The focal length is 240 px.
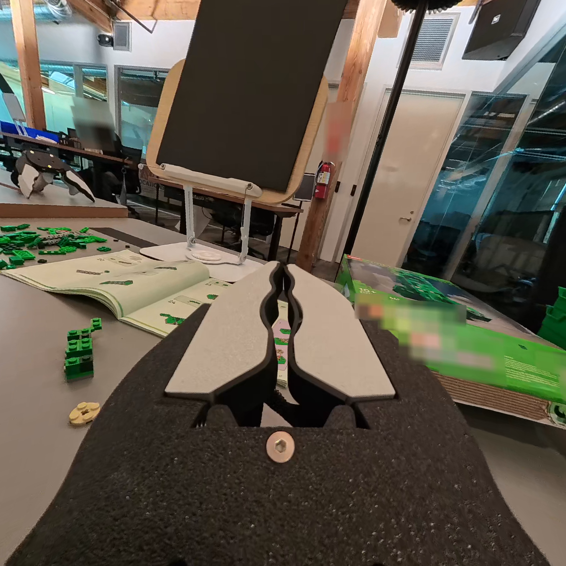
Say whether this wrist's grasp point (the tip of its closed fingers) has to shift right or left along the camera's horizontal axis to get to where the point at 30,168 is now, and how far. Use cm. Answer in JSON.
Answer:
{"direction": "left", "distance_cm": 62.4}

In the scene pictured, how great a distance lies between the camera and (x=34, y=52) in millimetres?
3484

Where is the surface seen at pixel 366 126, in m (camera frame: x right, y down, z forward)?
(1.130, -2.118, 3.222)

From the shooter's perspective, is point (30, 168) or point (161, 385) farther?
point (30, 168)

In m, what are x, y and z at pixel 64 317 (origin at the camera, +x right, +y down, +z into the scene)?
(-0.229, 0.036, 0.249)

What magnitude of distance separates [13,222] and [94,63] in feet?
21.476

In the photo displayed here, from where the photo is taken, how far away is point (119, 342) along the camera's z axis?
231 millimetres

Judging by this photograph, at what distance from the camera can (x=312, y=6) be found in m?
0.397

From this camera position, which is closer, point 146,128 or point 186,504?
point 186,504

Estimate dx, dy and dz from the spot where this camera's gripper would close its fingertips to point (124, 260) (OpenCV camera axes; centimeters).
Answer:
(-27.7, -3.0, 27.3)

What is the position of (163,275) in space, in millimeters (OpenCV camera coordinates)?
(-170, -10, 338)

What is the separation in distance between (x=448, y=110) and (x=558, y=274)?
319.1cm

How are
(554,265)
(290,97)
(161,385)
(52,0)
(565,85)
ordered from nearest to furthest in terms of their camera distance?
1. (161,385)
2. (290,97)
3. (554,265)
4. (565,85)
5. (52,0)

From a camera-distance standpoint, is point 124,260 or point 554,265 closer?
point 124,260

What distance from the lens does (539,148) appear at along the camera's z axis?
9.833 feet

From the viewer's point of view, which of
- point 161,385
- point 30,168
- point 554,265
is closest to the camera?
point 161,385

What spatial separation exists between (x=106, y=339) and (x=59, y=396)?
6.8 centimetres

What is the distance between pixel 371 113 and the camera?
3164mm

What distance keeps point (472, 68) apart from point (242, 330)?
166.45 inches

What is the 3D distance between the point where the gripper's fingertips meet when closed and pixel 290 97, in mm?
402

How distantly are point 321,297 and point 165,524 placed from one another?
0.078m

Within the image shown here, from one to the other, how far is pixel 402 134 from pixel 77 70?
6.330 metres

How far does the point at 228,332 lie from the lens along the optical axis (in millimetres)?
82

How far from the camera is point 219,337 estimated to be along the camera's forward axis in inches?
3.15

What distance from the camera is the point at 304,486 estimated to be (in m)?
0.044

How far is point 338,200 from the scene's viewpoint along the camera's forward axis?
357.8 centimetres

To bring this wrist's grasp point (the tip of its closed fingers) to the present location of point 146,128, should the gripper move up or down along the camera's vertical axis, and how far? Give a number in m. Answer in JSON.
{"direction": "up", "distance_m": 3.029}
